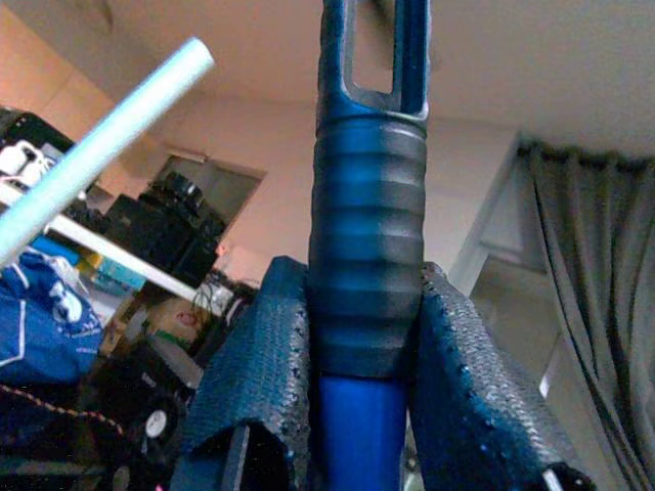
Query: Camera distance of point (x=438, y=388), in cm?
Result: 6.7 centimeters
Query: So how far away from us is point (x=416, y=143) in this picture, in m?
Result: 0.080 meters
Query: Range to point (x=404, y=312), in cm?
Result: 7.5 centimeters
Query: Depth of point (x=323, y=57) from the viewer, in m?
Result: 0.085 meters
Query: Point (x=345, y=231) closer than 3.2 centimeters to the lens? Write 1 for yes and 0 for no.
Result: 0
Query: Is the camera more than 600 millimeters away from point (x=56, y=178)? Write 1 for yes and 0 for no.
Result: 0
